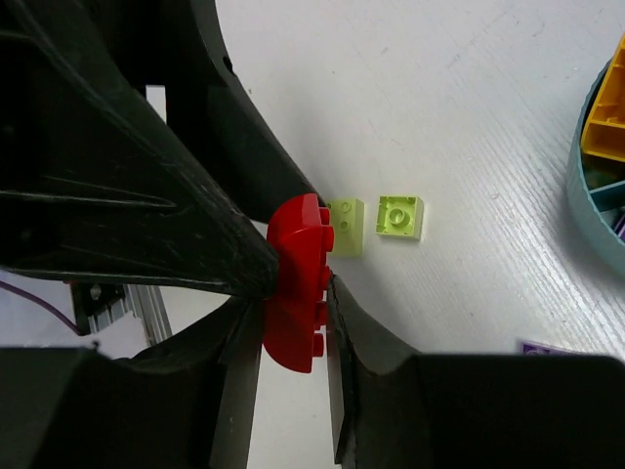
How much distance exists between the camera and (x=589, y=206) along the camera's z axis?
18.1 cm

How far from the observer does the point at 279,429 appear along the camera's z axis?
1.138 feet

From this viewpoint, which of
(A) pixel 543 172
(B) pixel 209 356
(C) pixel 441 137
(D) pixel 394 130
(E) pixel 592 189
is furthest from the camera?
(D) pixel 394 130

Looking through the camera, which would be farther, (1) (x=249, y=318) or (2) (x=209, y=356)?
(1) (x=249, y=318)

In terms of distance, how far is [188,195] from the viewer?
105 mm

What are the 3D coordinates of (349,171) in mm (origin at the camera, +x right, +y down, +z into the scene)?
(33, -62, 347)

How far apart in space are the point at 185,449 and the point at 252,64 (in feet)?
1.41

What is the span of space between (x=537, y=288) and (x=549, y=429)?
272 mm

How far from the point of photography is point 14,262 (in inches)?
4.36

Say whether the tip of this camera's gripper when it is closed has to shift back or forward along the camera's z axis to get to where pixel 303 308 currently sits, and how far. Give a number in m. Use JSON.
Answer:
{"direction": "back", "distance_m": 0.018}

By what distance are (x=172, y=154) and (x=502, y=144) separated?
0.866ft

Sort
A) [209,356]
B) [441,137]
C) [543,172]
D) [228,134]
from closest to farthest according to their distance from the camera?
[209,356]
[228,134]
[543,172]
[441,137]

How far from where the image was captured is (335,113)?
14.29 inches

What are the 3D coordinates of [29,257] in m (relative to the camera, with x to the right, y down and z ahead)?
(-0.085, 0.005, 0.114)

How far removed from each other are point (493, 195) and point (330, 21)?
0.24 m

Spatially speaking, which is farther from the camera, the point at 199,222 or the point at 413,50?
the point at 413,50

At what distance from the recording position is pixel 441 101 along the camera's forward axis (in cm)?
31.5

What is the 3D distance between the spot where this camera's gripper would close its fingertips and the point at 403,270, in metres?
0.18

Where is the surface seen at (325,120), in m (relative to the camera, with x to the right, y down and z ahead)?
(0.012, -0.115, 0.367)

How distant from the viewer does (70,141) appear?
0.10 metres

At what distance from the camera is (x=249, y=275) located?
0.365ft

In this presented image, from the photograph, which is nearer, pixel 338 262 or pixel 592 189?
pixel 592 189

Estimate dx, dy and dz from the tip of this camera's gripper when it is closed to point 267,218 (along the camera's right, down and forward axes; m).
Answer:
(-0.014, -0.026, 0.018)

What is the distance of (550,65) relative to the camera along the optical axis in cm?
27.9

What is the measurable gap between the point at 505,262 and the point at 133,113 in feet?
0.86

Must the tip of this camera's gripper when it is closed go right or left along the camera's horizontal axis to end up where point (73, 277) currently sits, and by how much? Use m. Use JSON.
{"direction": "left", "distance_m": 0.065}

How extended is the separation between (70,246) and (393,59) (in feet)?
1.03
